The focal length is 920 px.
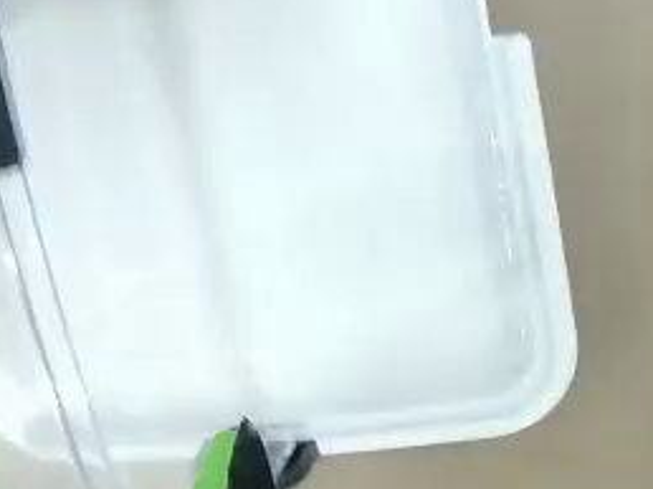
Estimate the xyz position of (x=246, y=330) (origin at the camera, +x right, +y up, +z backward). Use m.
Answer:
(-0.039, -0.041, -0.439)

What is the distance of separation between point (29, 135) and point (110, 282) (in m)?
0.082

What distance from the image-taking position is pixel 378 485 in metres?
0.464

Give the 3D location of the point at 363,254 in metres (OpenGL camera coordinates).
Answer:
(0.017, -0.005, -0.418)

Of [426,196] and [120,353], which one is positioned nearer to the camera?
[426,196]

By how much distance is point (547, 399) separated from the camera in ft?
1.320

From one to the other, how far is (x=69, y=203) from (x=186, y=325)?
0.083 meters

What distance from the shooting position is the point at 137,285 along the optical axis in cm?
44.6

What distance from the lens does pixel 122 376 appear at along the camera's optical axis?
1.512 feet

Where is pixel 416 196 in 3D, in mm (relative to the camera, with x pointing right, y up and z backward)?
(40, 21, -406)

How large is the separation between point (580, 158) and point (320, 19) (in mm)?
131

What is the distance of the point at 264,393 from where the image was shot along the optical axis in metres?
0.444

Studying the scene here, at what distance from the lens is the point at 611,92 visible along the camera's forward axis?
383 millimetres

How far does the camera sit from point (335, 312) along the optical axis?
42.8cm

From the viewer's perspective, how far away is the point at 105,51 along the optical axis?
41.4 cm

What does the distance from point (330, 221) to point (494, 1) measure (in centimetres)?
12.3

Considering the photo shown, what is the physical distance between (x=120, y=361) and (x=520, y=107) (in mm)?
236

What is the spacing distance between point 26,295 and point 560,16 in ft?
0.971

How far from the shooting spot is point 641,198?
0.394 meters
